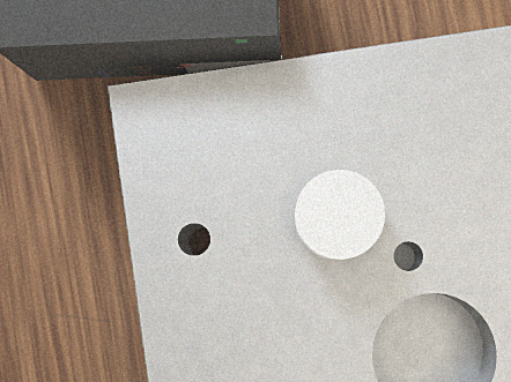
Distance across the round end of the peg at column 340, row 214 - 3.6 centimeters
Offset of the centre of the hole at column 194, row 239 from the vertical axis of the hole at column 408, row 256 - 9.0 centimeters
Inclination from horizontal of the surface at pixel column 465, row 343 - 0 degrees
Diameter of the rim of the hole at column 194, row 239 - 1.4 centimeters
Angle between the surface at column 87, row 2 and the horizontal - 0 degrees
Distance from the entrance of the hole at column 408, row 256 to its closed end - 2.3 centimeters
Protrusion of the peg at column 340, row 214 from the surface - 1.7 centimeters
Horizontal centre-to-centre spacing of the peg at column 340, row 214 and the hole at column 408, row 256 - 3.4 centimeters
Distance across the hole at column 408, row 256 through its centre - 1.2 centimeters
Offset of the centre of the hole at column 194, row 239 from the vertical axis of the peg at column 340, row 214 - 6.1 centimeters
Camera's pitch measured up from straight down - 7 degrees
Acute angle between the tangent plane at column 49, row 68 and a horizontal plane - 90 degrees
